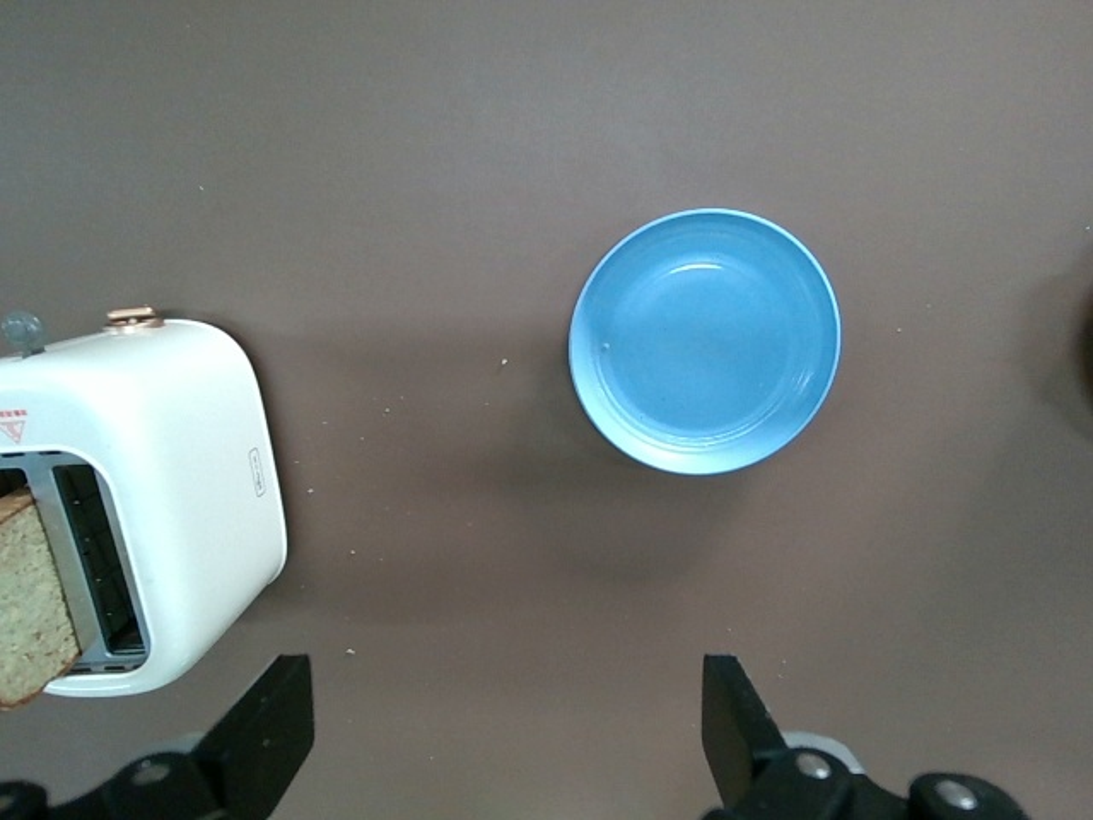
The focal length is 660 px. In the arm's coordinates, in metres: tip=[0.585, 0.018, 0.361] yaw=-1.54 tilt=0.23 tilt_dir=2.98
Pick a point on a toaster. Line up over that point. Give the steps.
Toaster: at (134, 434)
Spot straight below the gripper: (558, 350)
Error right in the image ≈ -0.240 m
Error up in the image ≈ -0.012 m
Image right, in the arm's axes = (cos(yaw), sin(yaw)) = (cos(-1.54), sin(-1.54)) = (0.031, -1.000)
Image up, in the arm's axes = (-sin(yaw), cos(yaw)) = (1.000, 0.031)
Move = error right × image right + error up × image up = -0.240 × (0.031, -1.000) + (-0.012) × (1.000, 0.031) = (-0.019, 0.240) m
New position = tip + move = (0.585, 0.018) + (-0.019, 0.240) = (0.566, 0.258) m
Distance to move = √((-0.019)² + 0.240²) = 0.241 m
Already lined up (within 0.02 m)? 0.241 ≥ 0.02, so no
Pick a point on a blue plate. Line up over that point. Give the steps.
Blue plate: at (704, 333)
Spot straight below the gripper: (558, 350)
Error right in the image ≈ 0.111 m
Error up in the image ≈ 0.012 m
Image right, in the arm's axes = (cos(yaw), sin(yaw)) = (cos(-1.54), sin(-1.54)) = (0.031, -1.000)
Image up, in the arm's axes = (-sin(yaw), cos(yaw)) = (1.000, 0.031)
Move = error right × image right + error up × image up = 0.111 × (0.031, -1.000) + 0.012 × (1.000, 0.031) = (0.015, -0.111) m
New position = tip + move = (0.585, 0.018) + (0.015, -0.111) = (0.600, -0.093) m
Distance to move = √(0.015² + (-0.111)²) = 0.112 m
Already lined up (within 0.02 m)? 0.112 ≥ 0.02, so no
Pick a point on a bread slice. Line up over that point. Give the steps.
Bread slice: at (40, 648)
Spot straight below the gripper: (558, 350)
Error right in the image ≈ -0.302 m
Error up in the image ≈ -0.133 m
Image right, in the arm's axes = (cos(yaw), sin(yaw)) = (cos(-1.54), sin(-1.54)) = (0.031, -1.000)
Image up, in the arm's axes = (-sin(yaw), cos(yaw)) = (1.000, 0.031)
Move = error right × image right + error up × image up = -0.302 × (0.031, -1.000) + (-0.133) × (1.000, 0.031) = (-0.142, 0.298) m
New position = tip + move = (0.585, 0.018) + (-0.142, 0.298) = (0.443, 0.316) m
Distance to move = √((-0.142)² + 0.298²) = 0.330 m
Already lined up (within 0.02 m)? 0.330 ≥ 0.02, so no
